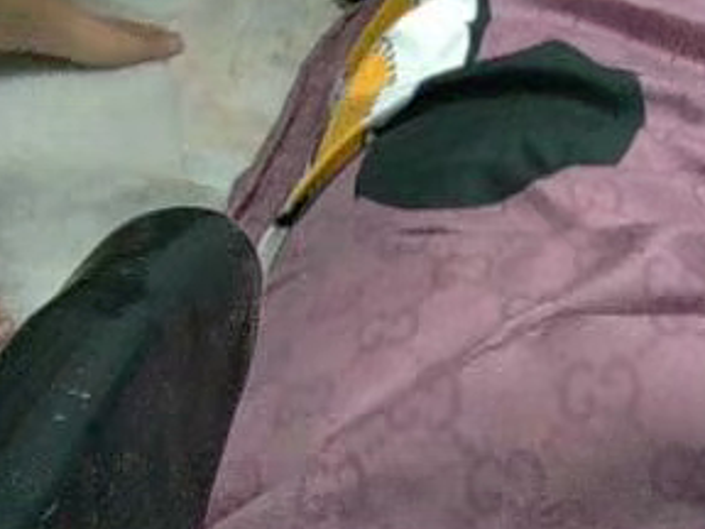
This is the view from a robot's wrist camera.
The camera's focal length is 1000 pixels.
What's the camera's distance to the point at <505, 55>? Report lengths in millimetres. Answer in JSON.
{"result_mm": 345}
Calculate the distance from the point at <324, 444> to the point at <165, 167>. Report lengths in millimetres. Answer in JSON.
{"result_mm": 747}
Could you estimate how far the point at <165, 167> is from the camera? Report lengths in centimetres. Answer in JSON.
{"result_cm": 93.1}
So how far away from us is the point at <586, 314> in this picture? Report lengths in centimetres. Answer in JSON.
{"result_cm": 20.6}
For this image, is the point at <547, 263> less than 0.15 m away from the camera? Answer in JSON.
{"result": false}
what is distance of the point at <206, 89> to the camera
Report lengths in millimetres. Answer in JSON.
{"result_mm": 1014}
